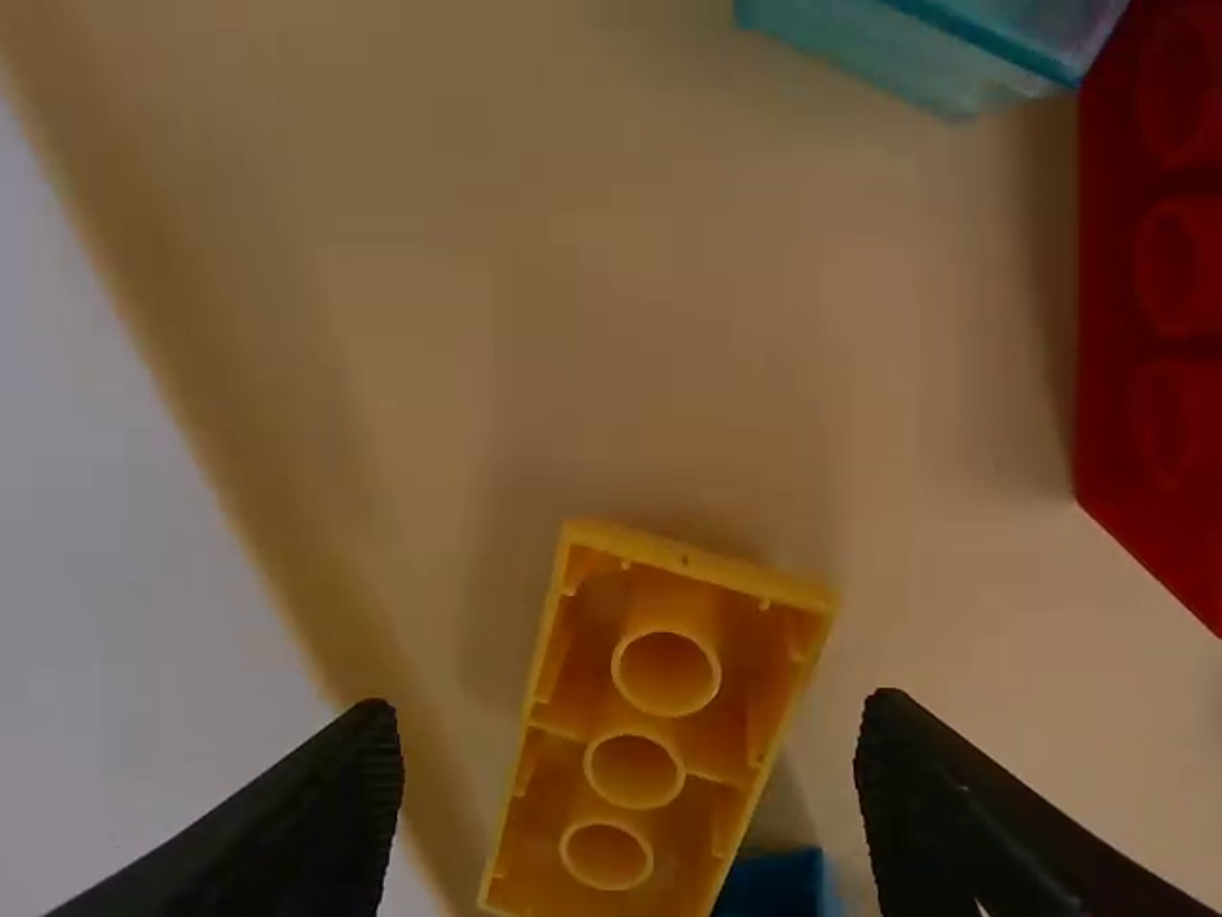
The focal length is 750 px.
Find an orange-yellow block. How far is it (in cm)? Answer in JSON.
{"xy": [661, 721], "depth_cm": 9.6}
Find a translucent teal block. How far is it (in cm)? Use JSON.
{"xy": [936, 39], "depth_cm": 6.7}
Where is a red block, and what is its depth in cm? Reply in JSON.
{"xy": [1165, 365], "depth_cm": 7.5}
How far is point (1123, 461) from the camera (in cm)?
8.6
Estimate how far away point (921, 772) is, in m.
0.075
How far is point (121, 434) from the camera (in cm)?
11.9
